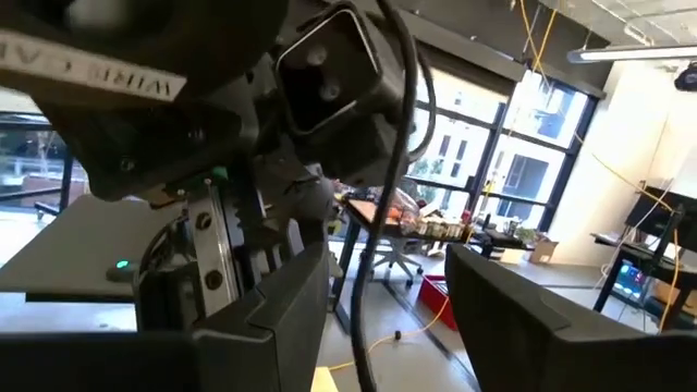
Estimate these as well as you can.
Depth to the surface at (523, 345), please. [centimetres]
6.5 centimetres
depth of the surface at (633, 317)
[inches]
135.5 inches
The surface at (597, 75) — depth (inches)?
171.7 inches
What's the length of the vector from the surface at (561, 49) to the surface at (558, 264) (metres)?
2.892 metres
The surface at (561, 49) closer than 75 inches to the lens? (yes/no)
No
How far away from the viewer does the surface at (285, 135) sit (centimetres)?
14.2 centimetres
